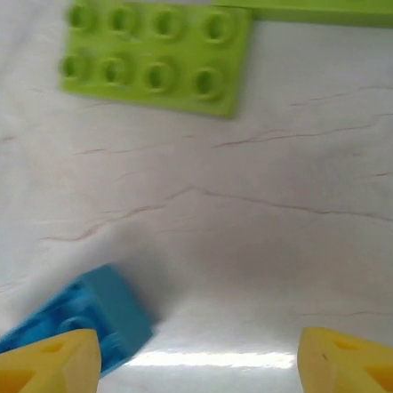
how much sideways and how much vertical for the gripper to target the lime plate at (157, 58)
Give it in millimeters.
Left 13 millimetres, up 68 millimetres
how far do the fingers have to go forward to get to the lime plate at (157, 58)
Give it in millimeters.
55 millimetres
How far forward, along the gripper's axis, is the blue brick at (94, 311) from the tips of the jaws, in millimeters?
21 millimetres
